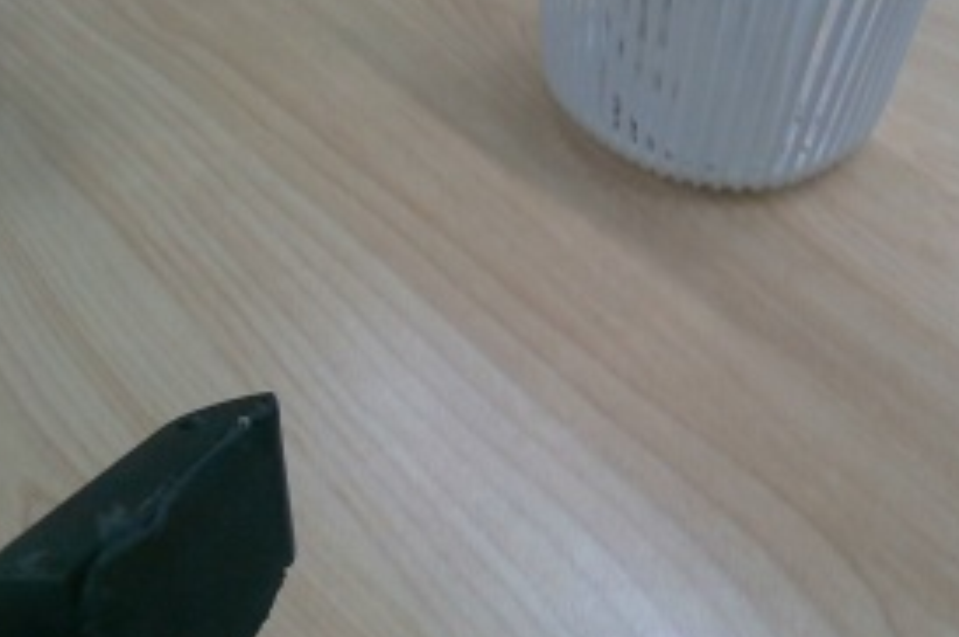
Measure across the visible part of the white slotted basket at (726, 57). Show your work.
True size ≈ 11.3 cm
Edges: (547, 73), (897, 73)
Size in pixels = 897 - 547 = 350 px
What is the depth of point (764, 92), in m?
0.220
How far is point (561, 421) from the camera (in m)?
0.201
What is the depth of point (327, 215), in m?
0.248
